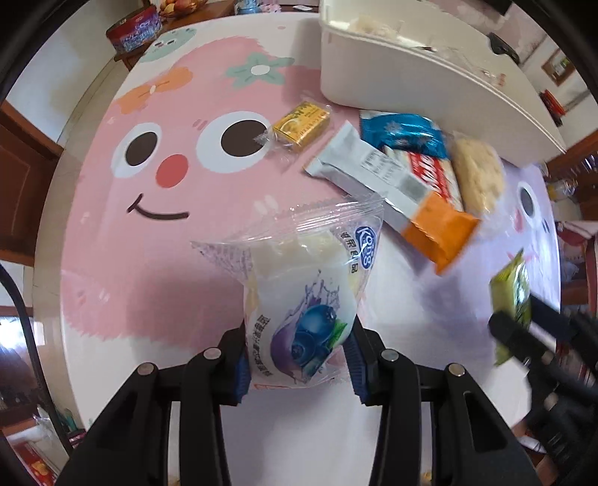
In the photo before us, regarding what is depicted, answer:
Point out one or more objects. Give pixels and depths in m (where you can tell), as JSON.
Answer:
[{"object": "table", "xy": [123, 262], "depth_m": 0.154}, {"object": "clear-wrapped blueberry cake", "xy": [307, 299]}]

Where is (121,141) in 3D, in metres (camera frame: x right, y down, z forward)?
(-0.192, -0.122, 0.173)

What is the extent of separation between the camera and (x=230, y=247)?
0.079 m

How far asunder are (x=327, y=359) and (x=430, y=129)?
192mm

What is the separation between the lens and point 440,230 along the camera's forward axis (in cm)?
12.9

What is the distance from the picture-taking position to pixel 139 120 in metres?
0.177

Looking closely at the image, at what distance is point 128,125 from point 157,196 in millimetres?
122

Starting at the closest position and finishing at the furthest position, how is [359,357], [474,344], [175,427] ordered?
[359,357] → [175,427] → [474,344]

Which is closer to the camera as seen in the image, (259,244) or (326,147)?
(259,244)

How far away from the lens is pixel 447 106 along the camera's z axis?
0.461 feet

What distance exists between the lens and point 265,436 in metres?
0.136

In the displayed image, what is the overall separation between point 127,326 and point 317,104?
10.12 inches

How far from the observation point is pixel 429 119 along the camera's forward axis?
0.540 feet

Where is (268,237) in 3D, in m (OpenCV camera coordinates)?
(-0.010, -0.005, 0.081)

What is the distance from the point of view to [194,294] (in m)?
0.152

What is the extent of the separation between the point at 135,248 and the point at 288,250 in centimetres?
15.2

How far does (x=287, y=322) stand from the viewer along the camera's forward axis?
0.077 metres

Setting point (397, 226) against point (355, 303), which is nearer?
point (355, 303)
